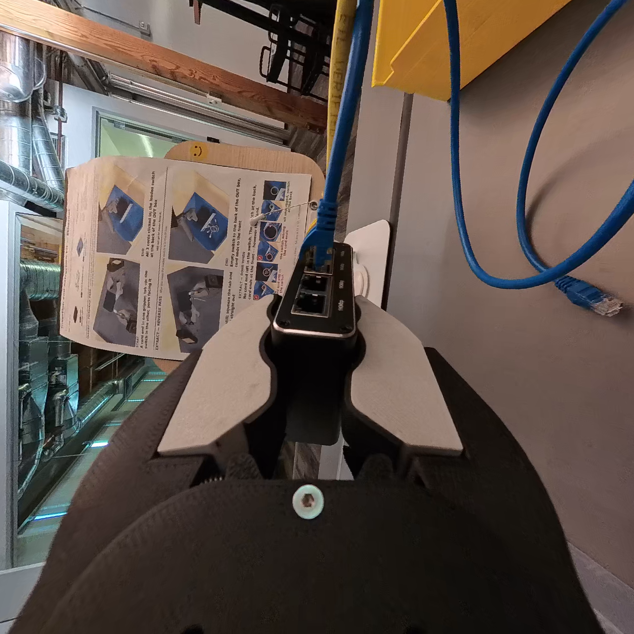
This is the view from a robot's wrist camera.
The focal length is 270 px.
| depth of the spot at column 4, row 180 | 2.1 m. |
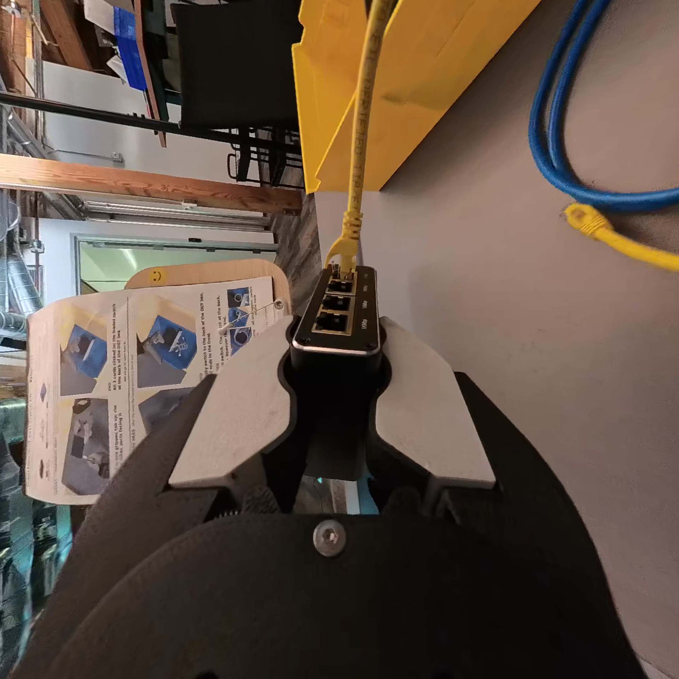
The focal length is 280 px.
| depth of the spot at column 347, row 21 | 0.4 m. |
